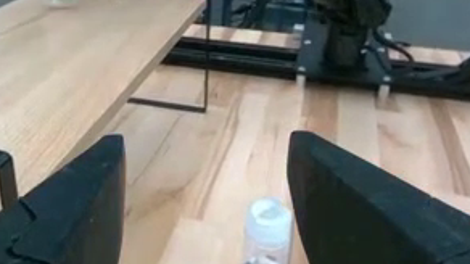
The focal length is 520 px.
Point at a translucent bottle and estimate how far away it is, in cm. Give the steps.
Pixel: (269, 216)
Opposite edges: (245, 242), (289, 245)
Apparent size = √((289 − 245)² + (245 − 242)²) = 44 px
Actual size ≈ 3.1 cm
Distance = focal length × actual size ÷ apparent size = 520 × 3.1 ÷ 44 = 36.6 cm
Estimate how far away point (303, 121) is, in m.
0.618
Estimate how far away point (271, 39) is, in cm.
84.4
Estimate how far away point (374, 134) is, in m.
0.591
